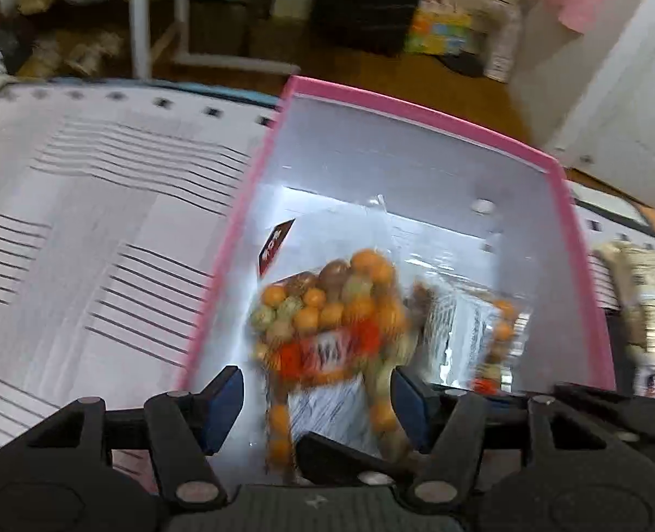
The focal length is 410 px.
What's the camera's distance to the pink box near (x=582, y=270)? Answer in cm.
21.4
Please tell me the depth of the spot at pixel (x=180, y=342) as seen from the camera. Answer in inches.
9.4
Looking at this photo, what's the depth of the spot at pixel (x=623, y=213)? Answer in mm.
443
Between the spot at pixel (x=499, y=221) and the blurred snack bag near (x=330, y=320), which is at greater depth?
spot at pixel (x=499, y=221)
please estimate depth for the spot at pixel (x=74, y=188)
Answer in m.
0.280
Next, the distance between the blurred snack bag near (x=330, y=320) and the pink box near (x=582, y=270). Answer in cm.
15.6
